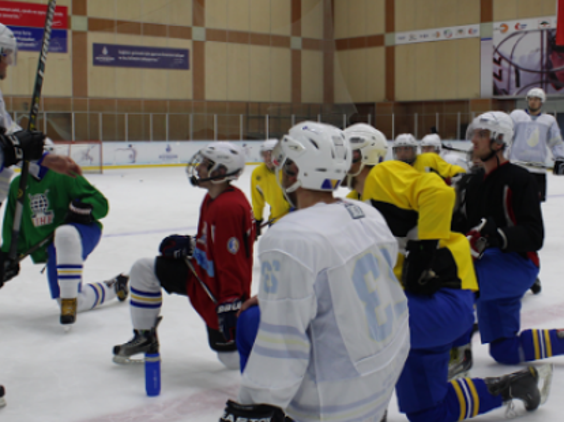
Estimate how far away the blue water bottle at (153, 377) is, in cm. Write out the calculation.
Endpoints: (152, 353), (152, 396)
Actual span ≈ 19.2 cm
Apparent span = 396 - 353 = 43 px
Focal length ≈ 770 px
Distance = focal length · actual span / apparent span = 770 · 19.2 / 43 = 343.8 cm
